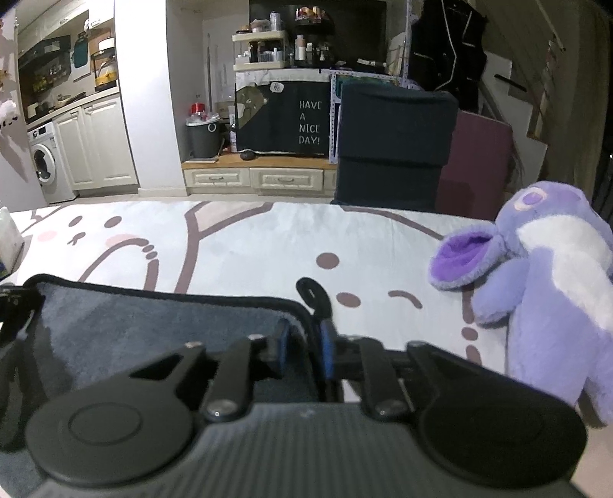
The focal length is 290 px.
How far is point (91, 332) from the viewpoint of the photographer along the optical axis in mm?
159

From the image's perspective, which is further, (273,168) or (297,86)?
(273,168)

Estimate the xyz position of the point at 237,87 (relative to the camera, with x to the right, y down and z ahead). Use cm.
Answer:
(-44.9, -109.4, 154.4)

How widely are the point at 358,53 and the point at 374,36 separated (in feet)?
0.616

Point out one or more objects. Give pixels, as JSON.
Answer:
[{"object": "front-loading washing machine", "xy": [47, 163]}]

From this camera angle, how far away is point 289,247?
25.3 centimetres

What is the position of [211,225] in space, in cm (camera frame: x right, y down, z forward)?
(-9.9, -3.5, 28.0)

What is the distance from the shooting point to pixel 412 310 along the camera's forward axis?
7.80 inches

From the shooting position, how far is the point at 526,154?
146.6 cm

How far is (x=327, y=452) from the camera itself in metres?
0.043

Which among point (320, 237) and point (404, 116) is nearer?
point (320, 237)

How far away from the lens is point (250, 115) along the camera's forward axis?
1658mm

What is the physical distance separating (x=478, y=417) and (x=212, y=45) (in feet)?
7.819

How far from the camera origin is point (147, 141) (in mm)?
1680

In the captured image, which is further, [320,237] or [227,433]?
[320,237]

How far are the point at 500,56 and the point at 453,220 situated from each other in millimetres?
1742

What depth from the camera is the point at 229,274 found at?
225 millimetres

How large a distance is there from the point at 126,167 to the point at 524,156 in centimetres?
299.7
